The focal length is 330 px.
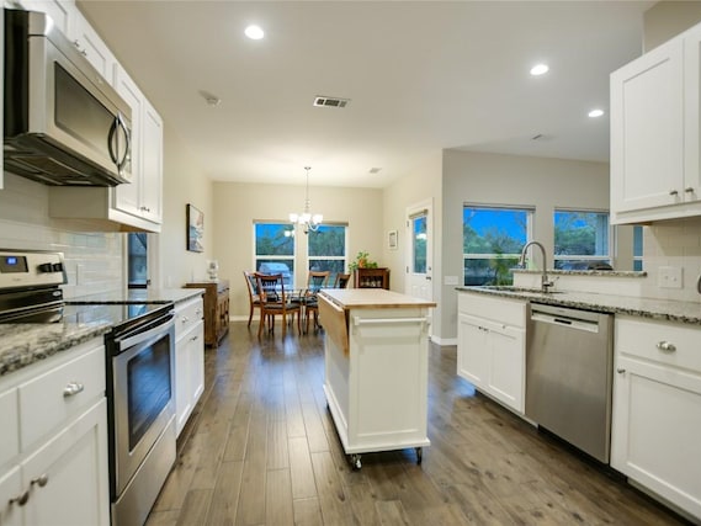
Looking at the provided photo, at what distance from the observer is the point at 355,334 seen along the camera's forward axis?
185 centimetres

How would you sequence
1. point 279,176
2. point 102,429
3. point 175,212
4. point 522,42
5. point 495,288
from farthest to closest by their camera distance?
point 279,176
point 175,212
point 495,288
point 522,42
point 102,429

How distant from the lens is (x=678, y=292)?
2014mm

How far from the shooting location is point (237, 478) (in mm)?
1748

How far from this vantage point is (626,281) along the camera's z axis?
2281 millimetres

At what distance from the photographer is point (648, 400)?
1.59 metres

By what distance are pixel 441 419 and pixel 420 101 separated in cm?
287

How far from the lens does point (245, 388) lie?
297 centimetres

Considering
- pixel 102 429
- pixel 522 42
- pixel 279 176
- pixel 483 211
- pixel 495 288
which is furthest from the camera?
pixel 279 176

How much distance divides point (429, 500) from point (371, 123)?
11.5 ft

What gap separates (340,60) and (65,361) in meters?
2.60

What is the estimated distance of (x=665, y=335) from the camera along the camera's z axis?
1.54 m

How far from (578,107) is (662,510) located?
3482 millimetres

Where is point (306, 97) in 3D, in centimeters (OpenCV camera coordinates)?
(-43, -159, 314)

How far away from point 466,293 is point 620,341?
130cm

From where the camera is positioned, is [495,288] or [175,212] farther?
[175,212]

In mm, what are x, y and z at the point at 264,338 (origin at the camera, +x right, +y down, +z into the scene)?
(-1315, 1136, 4936)

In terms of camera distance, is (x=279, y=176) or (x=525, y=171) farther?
(x=279, y=176)

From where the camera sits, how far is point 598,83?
301cm

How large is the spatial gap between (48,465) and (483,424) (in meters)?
2.43

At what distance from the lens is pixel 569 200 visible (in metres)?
5.21

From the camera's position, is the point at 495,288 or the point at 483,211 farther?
the point at 483,211

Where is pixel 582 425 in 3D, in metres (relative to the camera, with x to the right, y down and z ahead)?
(1.32, 0.93, 1.91)
